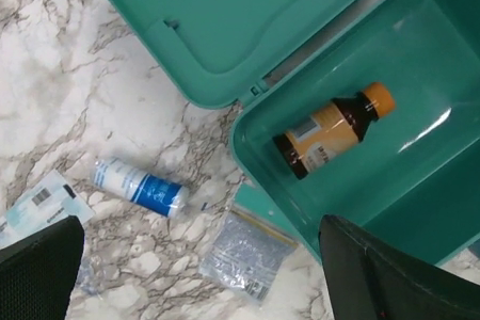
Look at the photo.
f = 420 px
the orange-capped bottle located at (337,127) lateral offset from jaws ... 10.1 cm right.
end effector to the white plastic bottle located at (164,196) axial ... 13.5 cm.
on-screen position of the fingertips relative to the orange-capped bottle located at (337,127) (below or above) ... Below.
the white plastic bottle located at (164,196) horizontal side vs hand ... Left.
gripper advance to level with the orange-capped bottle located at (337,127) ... 15.8 cm.
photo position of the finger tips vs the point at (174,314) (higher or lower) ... Higher.
